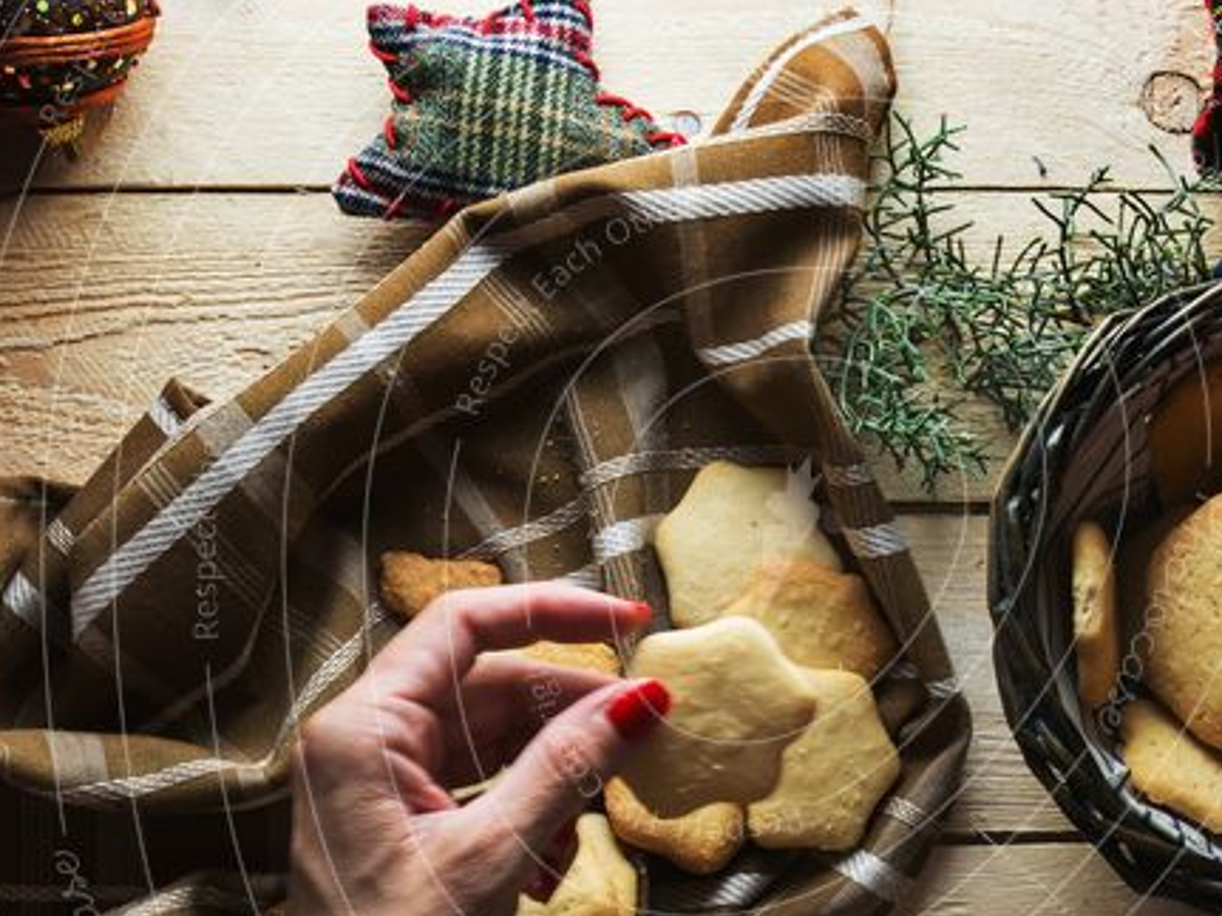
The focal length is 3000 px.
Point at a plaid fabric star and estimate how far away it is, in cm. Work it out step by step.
Pixel: (489, 106)
Edges: (338, 180), (593, 69)
Span in the image = √((593 - 338)² + (180 - 69)²) = 278 px
True span ≈ 8.7 cm
Distance from the camera = focal length · true span / span in the image = 3000 · 8.7 / 278 = 93.9 cm
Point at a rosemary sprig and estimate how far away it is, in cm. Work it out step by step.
Pixel: (988, 299)
Edges: (832, 387), (1200, 182)
Span in the image = √((1200 - 832)² + (387 - 182)²) = 421 px
True span ≈ 13.4 cm
Distance from the camera = focal length · true span / span in the image = 3000 · 13.4 / 421 = 95.5 cm
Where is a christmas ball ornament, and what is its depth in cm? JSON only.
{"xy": [38, 7], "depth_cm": 91.2}
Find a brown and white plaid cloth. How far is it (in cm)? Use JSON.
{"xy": [211, 687], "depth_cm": 91.9}
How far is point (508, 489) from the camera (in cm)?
92.3
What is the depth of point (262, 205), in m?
0.965
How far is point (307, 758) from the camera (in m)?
0.889
